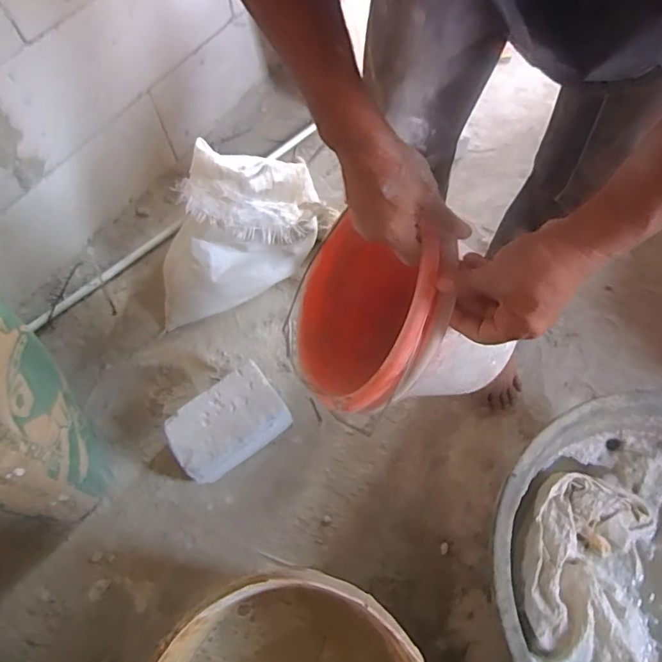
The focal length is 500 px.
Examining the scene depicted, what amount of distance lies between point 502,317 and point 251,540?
0.615 metres

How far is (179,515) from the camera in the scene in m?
0.838

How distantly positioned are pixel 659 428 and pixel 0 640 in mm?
1042

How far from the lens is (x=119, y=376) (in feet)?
3.160

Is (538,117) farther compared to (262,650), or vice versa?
(538,117)

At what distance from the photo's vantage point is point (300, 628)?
0.585 meters

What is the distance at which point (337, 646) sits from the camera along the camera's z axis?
1.884ft

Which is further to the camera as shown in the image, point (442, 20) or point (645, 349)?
point (645, 349)

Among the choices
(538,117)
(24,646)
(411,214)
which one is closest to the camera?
(411,214)

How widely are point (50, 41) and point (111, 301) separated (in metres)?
0.466

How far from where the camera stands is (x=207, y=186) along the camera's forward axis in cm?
80.9

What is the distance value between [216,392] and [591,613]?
62.8 centimetres

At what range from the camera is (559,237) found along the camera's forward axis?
361 mm

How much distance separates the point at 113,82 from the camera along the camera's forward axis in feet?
3.076

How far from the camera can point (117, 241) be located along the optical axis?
109.0cm

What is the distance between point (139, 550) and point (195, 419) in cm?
22.5

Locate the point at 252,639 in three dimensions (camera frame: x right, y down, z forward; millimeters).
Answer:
(-93, 364, 586)

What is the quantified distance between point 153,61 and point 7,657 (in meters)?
1.059

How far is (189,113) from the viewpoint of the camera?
1117 millimetres

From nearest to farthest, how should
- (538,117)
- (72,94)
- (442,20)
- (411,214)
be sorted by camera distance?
(411,214) < (442,20) < (72,94) < (538,117)

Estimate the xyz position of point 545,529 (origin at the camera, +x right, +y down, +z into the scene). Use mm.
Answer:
(306, 284, 710)

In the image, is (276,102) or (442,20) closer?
(442,20)

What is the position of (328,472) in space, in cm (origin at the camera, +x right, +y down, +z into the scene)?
(-0.4, 24.8, 87.1)
